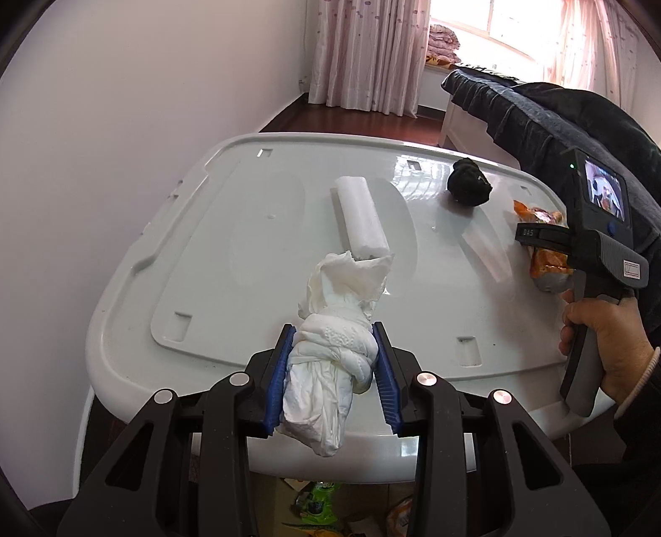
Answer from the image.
Distance (the white plastic lid at pixel [198, 257], the white roll at pixel [362, 220]) ... 16 centimeters
depth order the pouch at pixel [547, 266] vs the black balled sock at pixel [469, 188] - farther ... The black balled sock
farther from lens, the crumpled white tissue wad at pixel [333, 333] or the point at [445, 68] ... The point at [445, 68]
the white plastic lid at pixel [198, 257] depth (from camera) ... 22 centimeters
